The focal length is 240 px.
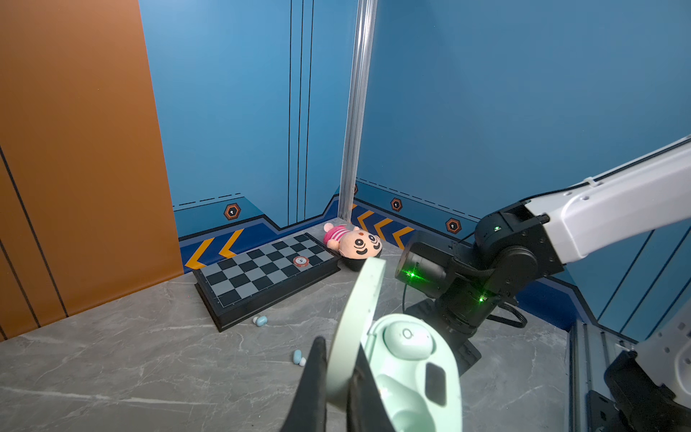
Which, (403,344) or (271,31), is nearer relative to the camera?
(403,344)

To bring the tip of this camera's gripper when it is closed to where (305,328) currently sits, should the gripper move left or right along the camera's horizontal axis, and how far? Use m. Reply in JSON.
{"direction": "left", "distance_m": 0.062}

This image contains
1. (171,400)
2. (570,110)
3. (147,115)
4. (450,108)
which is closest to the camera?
(171,400)

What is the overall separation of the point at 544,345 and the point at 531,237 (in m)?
0.406

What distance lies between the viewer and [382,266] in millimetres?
104

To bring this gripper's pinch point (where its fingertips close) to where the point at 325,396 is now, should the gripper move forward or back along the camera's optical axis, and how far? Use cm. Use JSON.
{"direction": "back", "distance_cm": 3.0}

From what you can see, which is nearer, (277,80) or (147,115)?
(147,115)

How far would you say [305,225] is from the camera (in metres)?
0.883

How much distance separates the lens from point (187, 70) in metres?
0.496

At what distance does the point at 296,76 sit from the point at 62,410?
746 millimetres

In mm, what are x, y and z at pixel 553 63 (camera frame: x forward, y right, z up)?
(517, 465, 296)

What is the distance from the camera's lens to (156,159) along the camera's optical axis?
49.7 centimetres

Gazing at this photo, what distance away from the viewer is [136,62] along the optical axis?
431 millimetres

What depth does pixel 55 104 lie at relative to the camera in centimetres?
38.0

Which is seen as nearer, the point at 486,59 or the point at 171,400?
the point at 171,400

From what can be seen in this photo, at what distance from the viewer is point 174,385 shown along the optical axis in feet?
1.194

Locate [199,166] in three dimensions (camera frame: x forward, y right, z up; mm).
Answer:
(567, -323, 99)

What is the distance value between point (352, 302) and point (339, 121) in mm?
835

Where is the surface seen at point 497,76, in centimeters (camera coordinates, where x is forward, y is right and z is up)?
(58.7, 39.2, 30.6)

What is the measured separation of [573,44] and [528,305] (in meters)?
0.568

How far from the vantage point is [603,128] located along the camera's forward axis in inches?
19.26

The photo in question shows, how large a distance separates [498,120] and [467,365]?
54.2 cm

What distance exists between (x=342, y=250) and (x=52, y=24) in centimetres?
62.8

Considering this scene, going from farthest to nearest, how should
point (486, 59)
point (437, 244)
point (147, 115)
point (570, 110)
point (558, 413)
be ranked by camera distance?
1. point (486, 59)
2. point (570, 110)
3. point (147, 115)
4. point (558, 413)
5. point (437, 244)

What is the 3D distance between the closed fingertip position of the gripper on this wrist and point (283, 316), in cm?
44.6

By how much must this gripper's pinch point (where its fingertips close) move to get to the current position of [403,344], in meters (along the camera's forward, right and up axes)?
(0.007, 0.028, -0.001)

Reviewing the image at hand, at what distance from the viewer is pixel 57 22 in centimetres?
35.7
